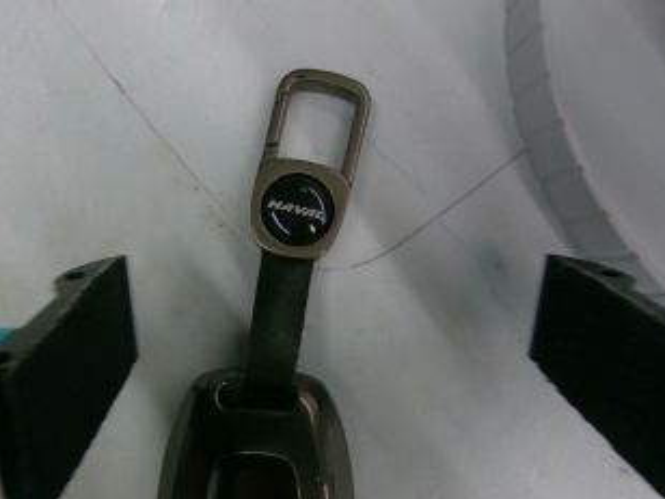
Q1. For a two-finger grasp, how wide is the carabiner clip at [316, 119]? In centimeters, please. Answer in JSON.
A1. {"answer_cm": 2.1}

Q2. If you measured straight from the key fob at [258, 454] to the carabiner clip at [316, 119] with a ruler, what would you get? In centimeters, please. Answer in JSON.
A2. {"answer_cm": 7.4}

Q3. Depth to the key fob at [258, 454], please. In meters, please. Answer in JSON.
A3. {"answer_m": 0.092}

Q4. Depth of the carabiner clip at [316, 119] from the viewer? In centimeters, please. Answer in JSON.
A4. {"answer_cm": 10.9}

